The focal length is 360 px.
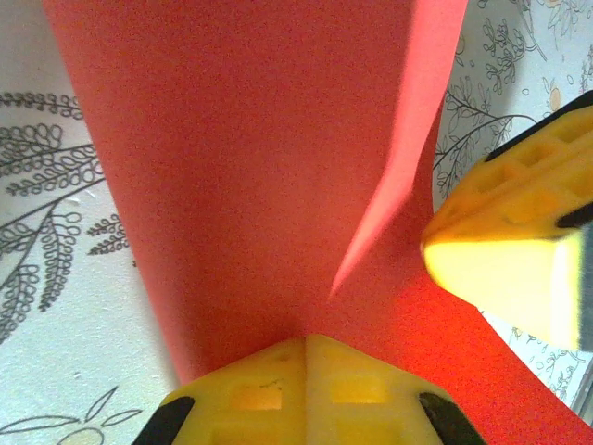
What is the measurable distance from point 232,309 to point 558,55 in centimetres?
21.1

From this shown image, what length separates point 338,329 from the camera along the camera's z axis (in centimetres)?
10.1

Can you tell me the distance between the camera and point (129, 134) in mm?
67

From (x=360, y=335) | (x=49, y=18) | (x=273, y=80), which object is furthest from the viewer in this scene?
(x=360, y=335)

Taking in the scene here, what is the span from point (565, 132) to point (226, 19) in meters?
0.094

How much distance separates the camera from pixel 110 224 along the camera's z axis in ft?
0.221

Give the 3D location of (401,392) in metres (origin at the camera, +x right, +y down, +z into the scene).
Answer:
(0.018, 0.030, 0.064)

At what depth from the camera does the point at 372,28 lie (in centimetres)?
10.2

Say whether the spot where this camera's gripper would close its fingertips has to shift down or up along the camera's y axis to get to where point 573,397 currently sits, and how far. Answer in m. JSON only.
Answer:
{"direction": "down", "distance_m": 0.080}

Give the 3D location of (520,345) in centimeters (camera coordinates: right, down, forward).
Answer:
(11.1, 6.2, 18.1)

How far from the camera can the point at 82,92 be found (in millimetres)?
63

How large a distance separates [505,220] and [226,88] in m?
0.073

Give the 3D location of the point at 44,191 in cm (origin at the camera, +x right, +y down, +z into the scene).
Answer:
(-4.3, -0.5, 6.1)

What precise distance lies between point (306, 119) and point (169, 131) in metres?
0.034

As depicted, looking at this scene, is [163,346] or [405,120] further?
[405,120]

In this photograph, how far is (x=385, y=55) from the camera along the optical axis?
0.107 m

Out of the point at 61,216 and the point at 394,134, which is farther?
the point at 394,134

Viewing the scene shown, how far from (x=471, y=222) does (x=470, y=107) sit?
0.213 feet

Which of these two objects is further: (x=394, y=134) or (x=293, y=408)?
(x=394, y=134)

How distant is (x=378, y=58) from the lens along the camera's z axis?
0.343 feet

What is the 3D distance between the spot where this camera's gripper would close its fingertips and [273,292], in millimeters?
20

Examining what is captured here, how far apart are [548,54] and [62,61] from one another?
21.0 centimetres

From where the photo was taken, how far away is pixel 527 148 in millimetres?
103

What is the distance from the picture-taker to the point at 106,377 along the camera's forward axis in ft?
0.225

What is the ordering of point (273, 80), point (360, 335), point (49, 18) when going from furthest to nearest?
point (360, 335)
point (273, 80)
point (49, 18)

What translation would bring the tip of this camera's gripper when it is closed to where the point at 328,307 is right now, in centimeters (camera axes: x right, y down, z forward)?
(0.6, -1.2, 0.4)

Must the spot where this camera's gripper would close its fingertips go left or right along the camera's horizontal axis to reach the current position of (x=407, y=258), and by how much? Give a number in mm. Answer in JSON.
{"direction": "right", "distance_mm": 33}
